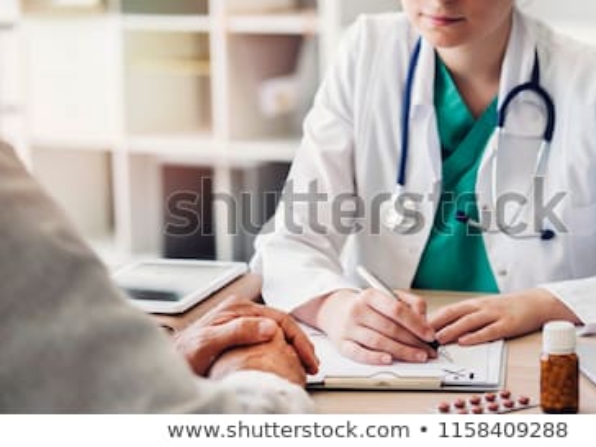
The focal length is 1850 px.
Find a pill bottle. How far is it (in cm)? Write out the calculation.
Position in the image: (559, 369)
Opposite edges: (559, 321), (559, 411)
Span in pixels = 411 − 321 = 90 px
Real span ≈ 9.5 cm
Depth = focal length × real span ÷ span in pixels = 1850 × 9.5 ÷ 90 = 195.3 cm
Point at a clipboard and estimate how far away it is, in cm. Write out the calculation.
Position in the image: (411, 375)
Opposite edges: (310, 375), (505, 370)
Span in pixels = √((505 − 310)² + (375 − 370)²) = 195 px
Real span ≈ 21.7 cm
Depth = focal length × real span ÷ span in pixels = 1850 × 21.7 ÷ 195 = 205.9 cm
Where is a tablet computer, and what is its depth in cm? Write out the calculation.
Position in the image: (174, 282)
Opposite edges: (120, 287), (248, 269)
Span in pixels = √((248 − 120)² + (287 − 269)²) = 129 px
Real span ≈ 16.7 cm
Depth = focal length × real span ÷ span in pixels = 1850 × 16.7 ÷ 129 = 239.5 cm
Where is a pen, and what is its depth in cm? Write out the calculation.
Position in the image: (387, 292)
Opposite edges: (359, 266), (439, 347)
Span in pixels = √((439 − 359)² + (347 − 266)²) = 114 px
Real span ≈ 14.0 cm
Depth = focal length × real span ÷ span in pixels = 1850 × 14.0 ÷ 114 = 227.2 cm
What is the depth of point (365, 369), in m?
2.08
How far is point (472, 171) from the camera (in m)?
2.60
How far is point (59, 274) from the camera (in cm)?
156.1
